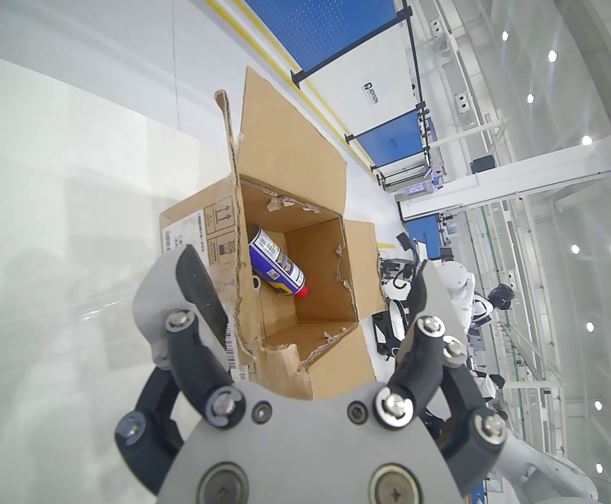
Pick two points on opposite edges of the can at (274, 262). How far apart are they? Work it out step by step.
Actual span ≈ 6.7 cm
Opposite edges: (259, 277), (284, 253)
Span in the image = √((284 - 259)² + (277 - 253)²) = 35 px
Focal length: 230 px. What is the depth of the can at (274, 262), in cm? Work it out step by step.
Depth = focal length × actual span / span in the image = 230 × 6.7 / 35 = 44.0 cm
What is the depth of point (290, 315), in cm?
52.9
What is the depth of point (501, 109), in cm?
452.7
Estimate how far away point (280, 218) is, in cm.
43.7
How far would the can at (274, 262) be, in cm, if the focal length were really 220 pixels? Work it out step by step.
Depth = focal length × actual span / span in the image = 220 × 6.7 / 35 = 42.1 cm
